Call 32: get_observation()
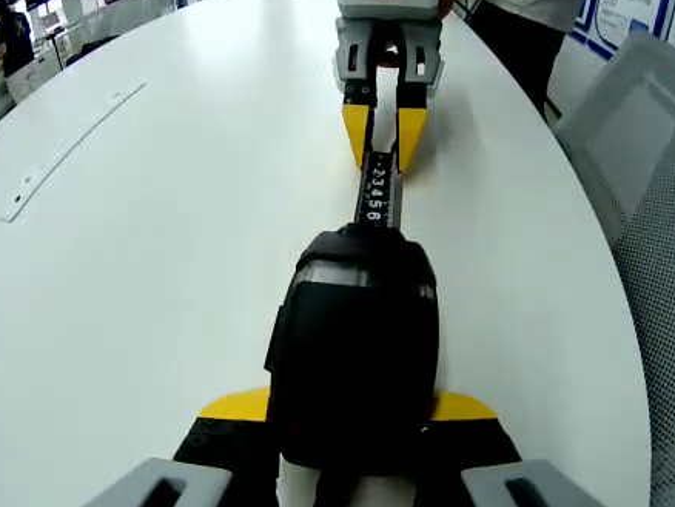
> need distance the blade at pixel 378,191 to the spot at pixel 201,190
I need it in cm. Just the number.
13.3
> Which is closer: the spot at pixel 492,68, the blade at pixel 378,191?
blade at pixel 378,191
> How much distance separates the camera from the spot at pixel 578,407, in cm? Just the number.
12.8
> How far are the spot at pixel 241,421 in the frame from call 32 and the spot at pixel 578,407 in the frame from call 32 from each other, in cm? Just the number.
17.0
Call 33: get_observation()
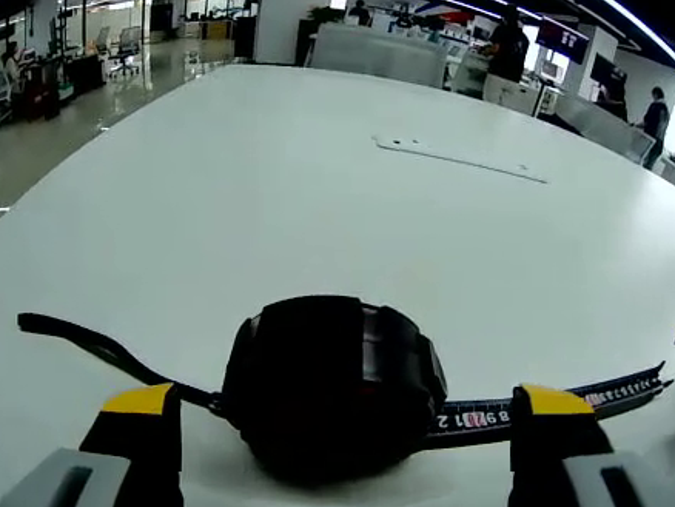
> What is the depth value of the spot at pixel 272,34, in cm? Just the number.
419.4
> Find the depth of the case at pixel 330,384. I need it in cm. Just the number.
9.2
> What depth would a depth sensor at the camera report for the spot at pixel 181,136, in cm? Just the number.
40.1
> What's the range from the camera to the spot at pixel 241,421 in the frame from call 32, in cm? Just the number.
8.5
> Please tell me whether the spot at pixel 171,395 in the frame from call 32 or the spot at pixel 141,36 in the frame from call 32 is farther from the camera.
spot at pixel 141,36 in the frame from call 32
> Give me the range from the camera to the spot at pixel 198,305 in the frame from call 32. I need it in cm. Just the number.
17.1
